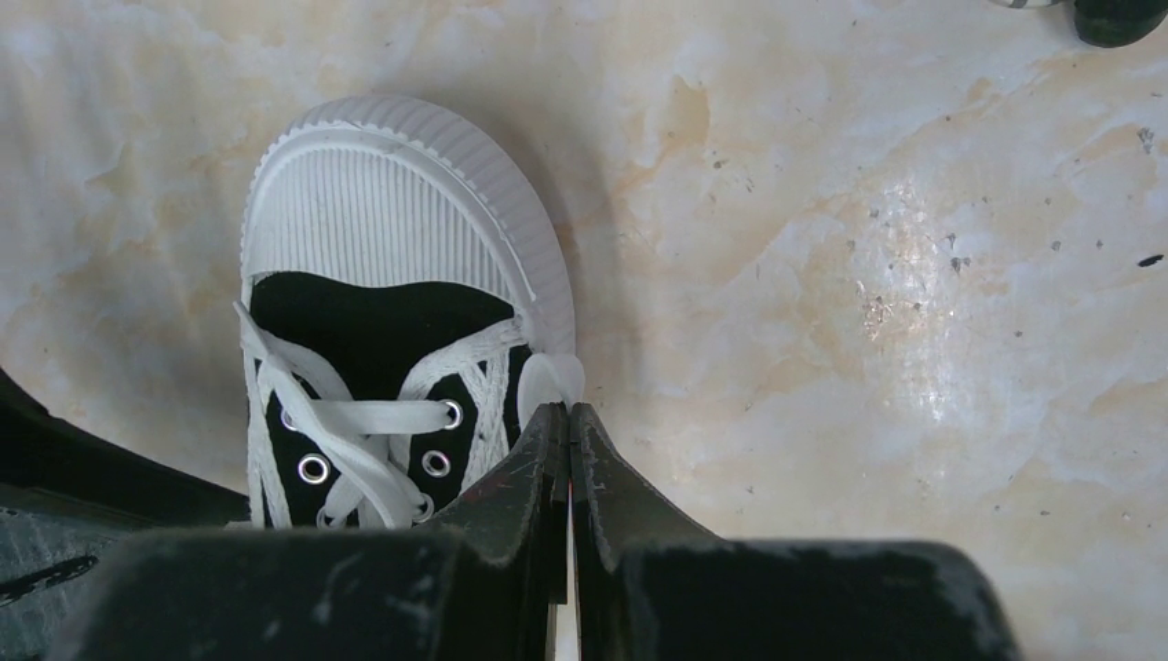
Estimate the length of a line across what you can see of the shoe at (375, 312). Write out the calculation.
Real span: about 9.0 cm
Edge pixels: (241, 322), (571, 298)
Span in pixels = sqrt((571 - 241)^2 + (322 - 298)^2) = 331 px
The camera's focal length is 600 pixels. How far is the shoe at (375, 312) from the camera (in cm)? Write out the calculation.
Depth = focal length * real span / span in pixels = 600 * 9.0 / 331 = 16.3 cm
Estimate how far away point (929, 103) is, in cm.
16.2
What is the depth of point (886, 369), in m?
0.179
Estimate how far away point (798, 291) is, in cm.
18.0
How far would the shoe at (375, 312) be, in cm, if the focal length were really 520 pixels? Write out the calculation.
Depth = focal length * real span / span in pixels = 520 * 9.0 / 331 = 14.1 cm
